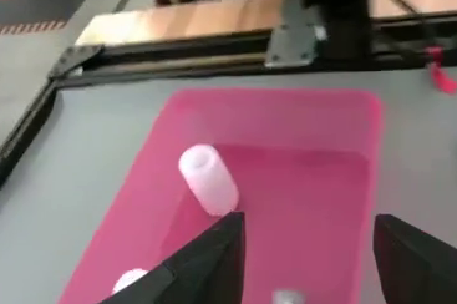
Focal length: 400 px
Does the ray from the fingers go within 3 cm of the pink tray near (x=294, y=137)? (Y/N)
N.
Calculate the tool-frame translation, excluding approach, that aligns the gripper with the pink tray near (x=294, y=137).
0.6 cm right / 4.8 cm down.
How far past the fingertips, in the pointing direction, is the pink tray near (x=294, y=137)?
24.3 cm.
